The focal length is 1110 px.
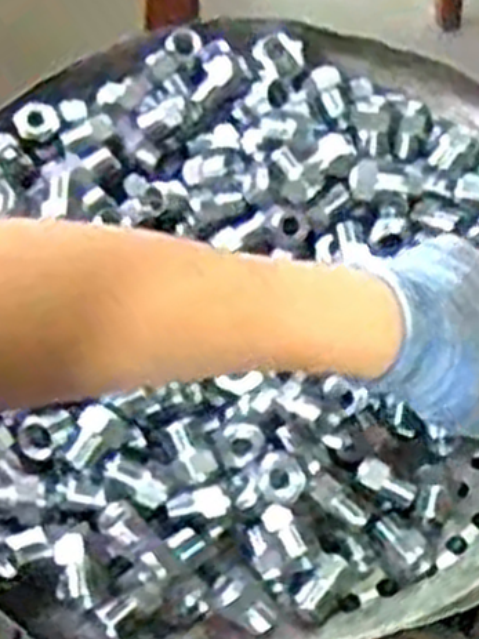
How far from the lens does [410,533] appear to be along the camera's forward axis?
1.643ft

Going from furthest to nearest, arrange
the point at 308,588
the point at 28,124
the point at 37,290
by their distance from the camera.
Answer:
the point at 28,124 → the point at 308,588 → the point at 37,290

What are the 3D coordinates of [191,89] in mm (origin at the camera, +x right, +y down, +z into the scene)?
(-26, -128, 656)

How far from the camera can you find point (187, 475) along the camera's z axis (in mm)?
505

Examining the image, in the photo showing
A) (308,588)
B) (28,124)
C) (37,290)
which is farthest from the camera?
(28,124)

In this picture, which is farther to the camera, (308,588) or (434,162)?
(434,162)

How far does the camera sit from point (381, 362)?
449 mm

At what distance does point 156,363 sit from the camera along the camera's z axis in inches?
16.01

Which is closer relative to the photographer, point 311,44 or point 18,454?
point 18,454

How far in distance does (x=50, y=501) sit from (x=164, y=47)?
28.7cm

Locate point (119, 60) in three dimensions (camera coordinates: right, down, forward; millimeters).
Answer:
(-68, -147, 676)

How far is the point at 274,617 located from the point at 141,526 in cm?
7.3

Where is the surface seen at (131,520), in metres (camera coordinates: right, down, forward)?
(-0.050, 0.092, 0.506)

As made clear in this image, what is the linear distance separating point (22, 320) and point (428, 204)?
287 millimetres

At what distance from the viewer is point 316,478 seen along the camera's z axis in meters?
0.500

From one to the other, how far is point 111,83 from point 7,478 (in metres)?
0.255

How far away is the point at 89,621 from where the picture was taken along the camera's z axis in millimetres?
492

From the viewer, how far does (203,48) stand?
0.666 metres

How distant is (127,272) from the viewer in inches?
15.31

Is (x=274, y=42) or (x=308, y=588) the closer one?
(x=308, y=588)

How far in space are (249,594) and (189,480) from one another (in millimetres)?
59

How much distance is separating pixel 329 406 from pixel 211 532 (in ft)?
0.270

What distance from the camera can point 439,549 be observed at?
0.514m
